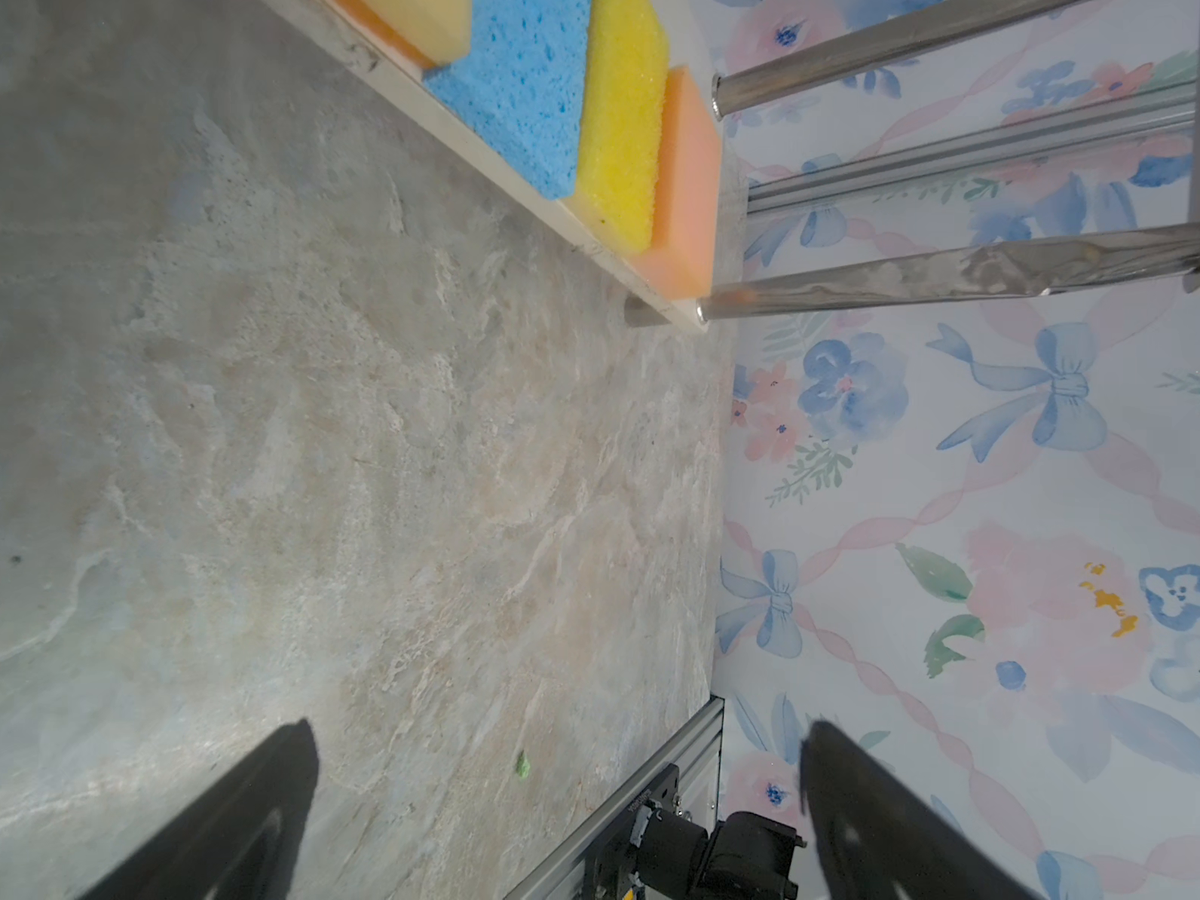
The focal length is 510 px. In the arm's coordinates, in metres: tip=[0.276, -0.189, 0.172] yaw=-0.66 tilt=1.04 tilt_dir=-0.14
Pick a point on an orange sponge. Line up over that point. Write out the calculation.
Orange sponge: at (676, 264)
Going straight down, the gripper lands at: (191, 609)
Gap right in the image ≈ 0.210 m
Gap up in the image ≈ 0.153 m
Image right, in the arm's axes = (cos(yaw), sin(yaw)) = (cos(-0.66), sin(-0.66)) = (0.790, -0.613)
Image up, in the arm's axes = (-sin(yaw), cos(yaw)) = (0.613, 0.790)
Move = gap right * image right + gap up * image up = 0.210 * (0.790, -0.613) + 0.153 * (0.613, 0.790) = (0.260, -0.008) m
Target = tip + move = (0.276, -0.189) + (0.260, -0.008) = (0.536, -0.197) m
Distance to move = sqrt(0.260^2 + (-0.008)^2) = 0.260 m
Lined up to begin with (within 0.02 m)? 0.260 >= 0.02, so no
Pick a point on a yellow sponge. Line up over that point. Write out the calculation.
Yellow sponge: at (610, 200)
Going straight down, the gripper lands at: (191, 609)
Gap right in the image ≈ 0.143 m
Gap up in the image ≈ 0.166 m
Image right, in the arm's axes = (cos(yaw), sin(yaw)) = (cos(-0.66), sin(-0.66)) = (0.790, -0.613)
Image up, in the arm's axes = (-sin(yaw), cos(yaw)) = (0.613, 0.790)
Move = gap right * image right + gap up * image up = 0.143 * (0.790, -0.613) + 0.166 * (0.613, 0.790) = (0.215, 0.043) m
Target = tip + move = (0.276, -0.189) + (0.215, 0.043) = (0.491, -0.146) m
Distance to move = sqrt(0.215^2 + 0.043^2) = 0.219 m
Lined up to begin with (within 0.02 m)? 0.219 >= 0.02, so no
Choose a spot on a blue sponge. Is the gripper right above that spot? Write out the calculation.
Blue sponge: at (515, 87)
Going straight down, the gripper lands at: (191, 609)
Gap right in the image ≈ 0.075 m
Gap up in the image ≈ 0.179 m
Image right, in the arm's axes = (cos(yaw), sin(yaw)) = (cos(-0.66), sin(-0.66)) = (0.790, -0.613)
Image up, in the arm's axes = (-sin(yaw), cos(yaw)) = (0.613, 0.790)
Move = gap right * image right + gap up * image up = 0.075 * (0.790, -0.613) + 0.179 * (0.613, 0.790) = (0.169, 0.095) m
Target = tip + move = (0.276, -0.189) + (0.169, 0.095) = (0.445, -0.094) m
Distance to move = sqrt(0.169^2 + 0.095^2) = 0.194 m
Lined up (within 0.02 m)? 0.194 >= 0.02, so no
